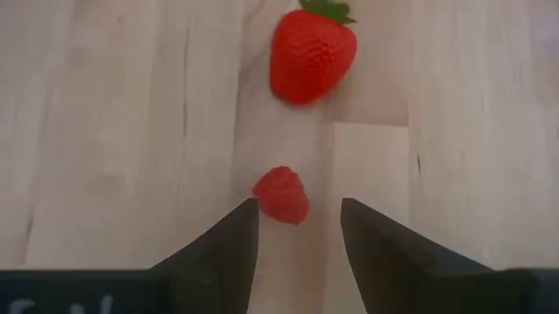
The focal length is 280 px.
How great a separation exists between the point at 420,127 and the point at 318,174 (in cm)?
6.2

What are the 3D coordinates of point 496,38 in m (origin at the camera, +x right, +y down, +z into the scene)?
(0.126, -0.069, 0.162)

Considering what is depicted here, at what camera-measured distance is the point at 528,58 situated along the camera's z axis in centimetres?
16.1

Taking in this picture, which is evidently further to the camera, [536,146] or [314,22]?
[536,146]

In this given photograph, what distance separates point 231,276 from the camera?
6.4 cm

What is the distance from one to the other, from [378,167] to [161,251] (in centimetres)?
11.7

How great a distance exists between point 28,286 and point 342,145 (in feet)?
0.438

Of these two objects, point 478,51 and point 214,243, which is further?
point 478,51

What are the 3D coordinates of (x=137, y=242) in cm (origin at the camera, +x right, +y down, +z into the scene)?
(-6.9, 4.1, 13.8)

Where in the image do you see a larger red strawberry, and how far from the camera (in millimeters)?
[312, 53], 124 millimeters

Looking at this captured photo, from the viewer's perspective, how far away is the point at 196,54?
0.504 ft

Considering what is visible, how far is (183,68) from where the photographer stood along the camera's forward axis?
0.500 feet

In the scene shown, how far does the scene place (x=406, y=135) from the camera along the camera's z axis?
0.151 m

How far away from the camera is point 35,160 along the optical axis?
14.2cm

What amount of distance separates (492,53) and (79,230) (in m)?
0.241

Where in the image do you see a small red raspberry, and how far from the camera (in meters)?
(281, 194), 0.129 meters

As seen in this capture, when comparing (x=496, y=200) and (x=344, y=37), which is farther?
(x=496, y=200)

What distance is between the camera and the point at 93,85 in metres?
0.149

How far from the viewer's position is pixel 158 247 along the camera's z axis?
0.138 metres
